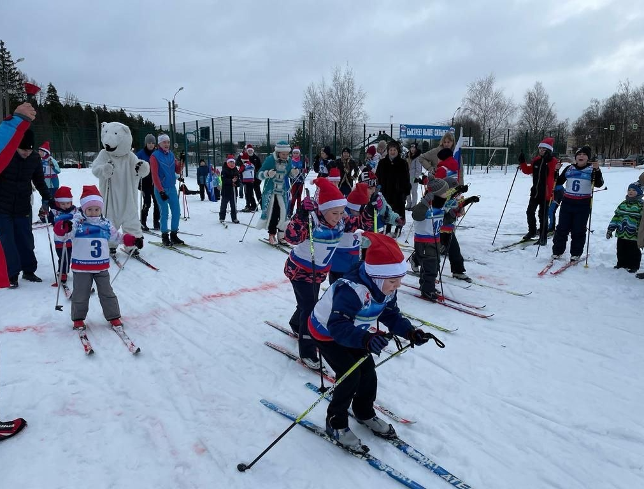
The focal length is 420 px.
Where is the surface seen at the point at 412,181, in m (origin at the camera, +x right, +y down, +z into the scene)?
(2.39, -1.67, 11.02)

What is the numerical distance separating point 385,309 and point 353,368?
44 centimetres

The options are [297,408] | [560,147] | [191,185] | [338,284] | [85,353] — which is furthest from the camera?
[560,147]

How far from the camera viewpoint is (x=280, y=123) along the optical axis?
23.4 metres

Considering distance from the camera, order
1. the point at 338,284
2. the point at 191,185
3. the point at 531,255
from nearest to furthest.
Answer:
the point at 338,284
the point at 531,255
the point at 191,185

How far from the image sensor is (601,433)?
2922 millimetres

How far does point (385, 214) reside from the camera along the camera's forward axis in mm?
5262

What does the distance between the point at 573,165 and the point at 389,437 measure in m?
6.23

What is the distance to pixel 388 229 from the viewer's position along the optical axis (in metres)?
9.34

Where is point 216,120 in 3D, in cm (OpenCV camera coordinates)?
(-572, -674, 2272)

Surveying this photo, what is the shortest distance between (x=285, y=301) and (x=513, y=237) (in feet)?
18.8

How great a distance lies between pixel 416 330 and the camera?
2.55 m

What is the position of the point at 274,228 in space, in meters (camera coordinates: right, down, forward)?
(-0.97, -0.33, 8.59)

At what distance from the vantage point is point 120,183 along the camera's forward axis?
7.27 meters

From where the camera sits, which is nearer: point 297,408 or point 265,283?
point 297,408

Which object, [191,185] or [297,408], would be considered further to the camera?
[191,185]

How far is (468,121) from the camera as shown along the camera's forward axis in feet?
164

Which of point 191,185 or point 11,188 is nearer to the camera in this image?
point 11,188

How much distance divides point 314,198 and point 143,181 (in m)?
6.89

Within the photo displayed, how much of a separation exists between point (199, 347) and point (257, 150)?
68.3 feet

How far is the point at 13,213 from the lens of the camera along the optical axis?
5535 mm

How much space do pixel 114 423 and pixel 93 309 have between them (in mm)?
2433

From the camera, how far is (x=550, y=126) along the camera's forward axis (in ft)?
177
